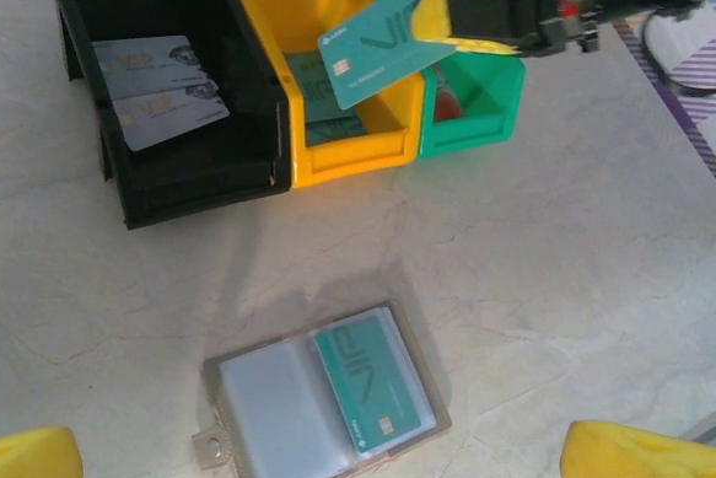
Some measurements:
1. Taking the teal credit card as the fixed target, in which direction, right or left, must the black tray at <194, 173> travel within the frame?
right
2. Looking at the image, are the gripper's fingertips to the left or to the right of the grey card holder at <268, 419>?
right
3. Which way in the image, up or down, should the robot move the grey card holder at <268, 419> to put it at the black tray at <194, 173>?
up
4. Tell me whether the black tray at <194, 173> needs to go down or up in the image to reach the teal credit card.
down
